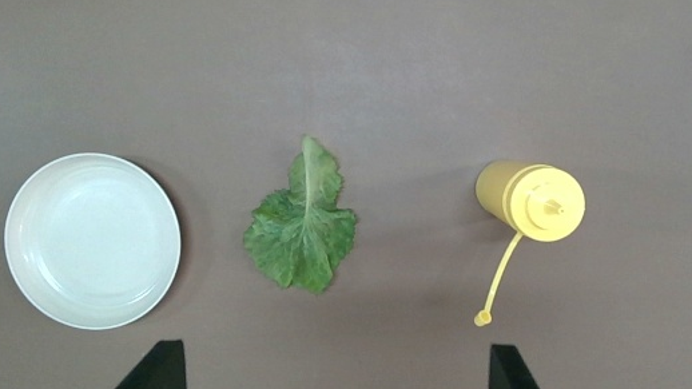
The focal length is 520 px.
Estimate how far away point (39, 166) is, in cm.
59.2
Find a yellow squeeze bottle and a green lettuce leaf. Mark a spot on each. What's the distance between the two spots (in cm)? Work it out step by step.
Yellow squeeze bottle: at (537, 199), depth ≈ 41.7 cm
Green lettuce leaf: at (299, 237), depth ≈ 58.2 cm
Difference in the image plane ≈ 22.2 cm
Depth difference = 58.2 - 41.7 = 16.5 cm
Total distance = sqrt(difference in the image plane^2 + depth difference^2) = sqrt(22.2^2 + 16.5^2) = 27.7 cm
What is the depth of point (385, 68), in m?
0.58
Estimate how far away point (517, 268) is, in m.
0.59
